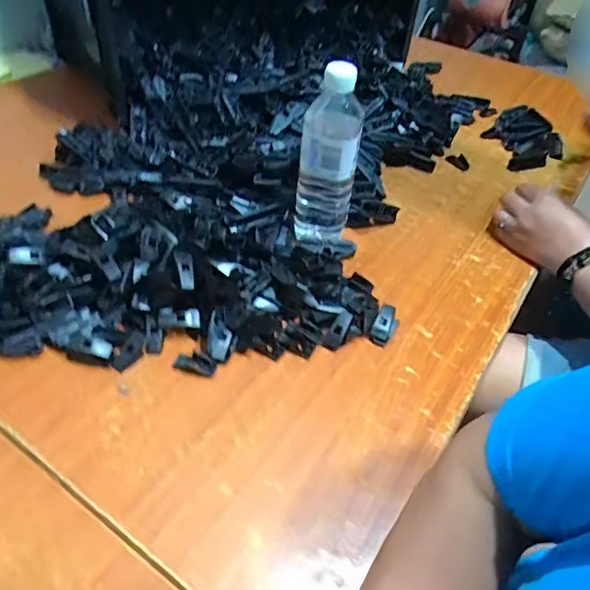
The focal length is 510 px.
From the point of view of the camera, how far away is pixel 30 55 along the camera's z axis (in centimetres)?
98.4

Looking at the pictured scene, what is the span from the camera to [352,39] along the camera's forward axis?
986 mm

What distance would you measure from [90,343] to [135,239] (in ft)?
0.374

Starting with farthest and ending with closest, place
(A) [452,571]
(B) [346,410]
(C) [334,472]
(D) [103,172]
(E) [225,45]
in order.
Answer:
(E) [225,45]
(D) [103,172]
(B) [346,410]
(C) [334,472]
(A) [452,571]

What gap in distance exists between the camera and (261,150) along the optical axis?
0.676 metres

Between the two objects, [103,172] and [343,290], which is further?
[103,172]

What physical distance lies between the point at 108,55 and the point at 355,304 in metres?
0.531

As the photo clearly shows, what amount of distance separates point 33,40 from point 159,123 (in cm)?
47.9

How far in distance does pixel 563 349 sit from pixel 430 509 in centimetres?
43.1

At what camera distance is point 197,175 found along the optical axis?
0.672 m

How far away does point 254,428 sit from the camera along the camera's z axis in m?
0.455

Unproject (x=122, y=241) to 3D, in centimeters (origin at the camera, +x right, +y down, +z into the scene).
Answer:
(-17.5, -5.4, 51.7)

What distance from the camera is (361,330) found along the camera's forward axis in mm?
540

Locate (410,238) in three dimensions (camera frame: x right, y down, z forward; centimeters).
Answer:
(15.5, -7.6, 68.2)

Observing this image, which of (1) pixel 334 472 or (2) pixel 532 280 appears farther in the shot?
(2) pixel 532 280

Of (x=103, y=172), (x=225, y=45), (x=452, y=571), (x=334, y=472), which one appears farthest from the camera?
(x=225, y=45)

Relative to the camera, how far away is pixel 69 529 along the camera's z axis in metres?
0.380

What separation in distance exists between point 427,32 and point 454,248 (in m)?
2.120

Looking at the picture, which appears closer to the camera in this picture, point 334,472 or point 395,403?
point 334,472

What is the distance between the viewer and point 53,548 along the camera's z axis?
37.1 centimetres

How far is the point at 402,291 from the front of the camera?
23.56 inches

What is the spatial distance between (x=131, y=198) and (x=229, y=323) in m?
0.274

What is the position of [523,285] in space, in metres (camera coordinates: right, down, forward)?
(0.280, -0.011, 0.624)
